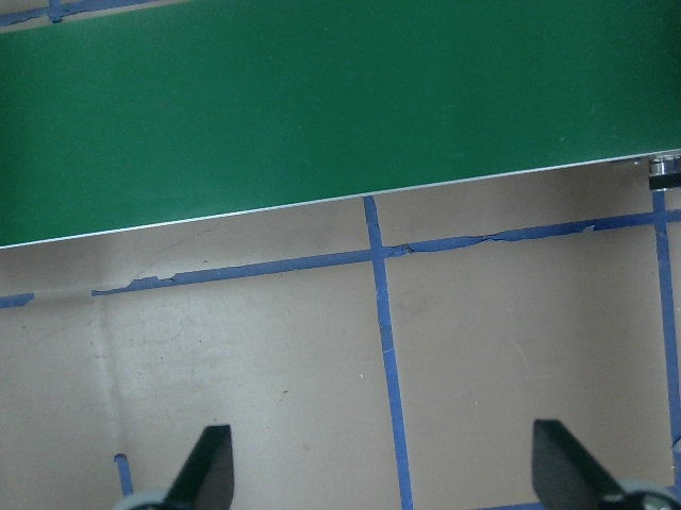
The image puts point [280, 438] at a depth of 17 inches.
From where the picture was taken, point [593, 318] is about 17 inches away.
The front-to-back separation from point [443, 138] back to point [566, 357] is 3 inches.
